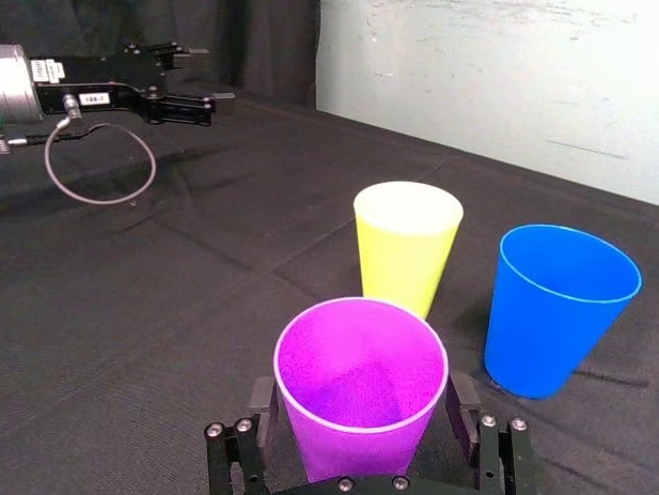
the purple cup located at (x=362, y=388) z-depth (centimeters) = 20.4
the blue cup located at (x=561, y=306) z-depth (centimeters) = 18.1
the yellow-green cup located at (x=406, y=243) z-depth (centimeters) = 22.4
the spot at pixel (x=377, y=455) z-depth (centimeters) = 13.8
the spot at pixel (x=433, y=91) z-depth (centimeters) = 82.0
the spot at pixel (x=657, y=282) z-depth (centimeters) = 31.7
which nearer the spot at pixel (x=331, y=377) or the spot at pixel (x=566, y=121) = spot at pixel (x=331, y=377)
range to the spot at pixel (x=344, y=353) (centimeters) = 19.4
